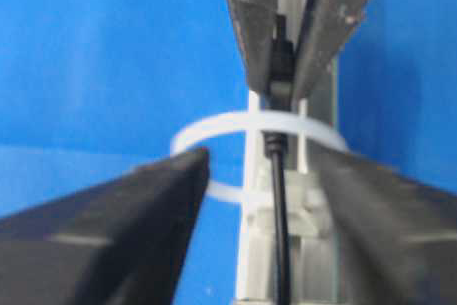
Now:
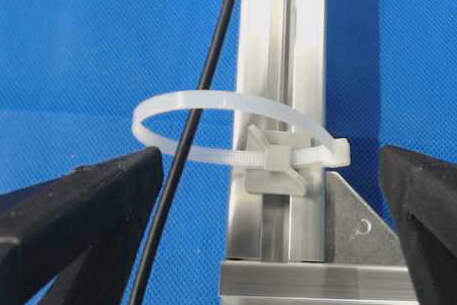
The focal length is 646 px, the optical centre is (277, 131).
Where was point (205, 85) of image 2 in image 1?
hidden
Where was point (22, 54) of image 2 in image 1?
[36, 93]
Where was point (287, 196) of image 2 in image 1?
[298, 237]
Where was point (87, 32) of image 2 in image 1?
[101, 71]
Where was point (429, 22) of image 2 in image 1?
[441, 63]
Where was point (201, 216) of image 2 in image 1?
[211, 256]
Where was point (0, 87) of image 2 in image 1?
[13, 126]
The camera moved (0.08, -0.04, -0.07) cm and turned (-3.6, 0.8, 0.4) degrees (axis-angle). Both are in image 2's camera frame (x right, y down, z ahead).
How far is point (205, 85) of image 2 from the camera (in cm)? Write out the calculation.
Match in image 1: hidden, so can't triangulate
Depth ≈ 24.2 cm
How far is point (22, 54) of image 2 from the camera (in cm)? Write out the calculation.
Match in image 1: (36, 93)
Lens distortion: small
With the camera's turn undone = (36, 93) rotated by (3.6, -0.8, -0.4) degrees = (24, 53)
Parallax in x = 24 - 22 = 2 px, too small to triangulate
Depth ≈ 24.9 cm
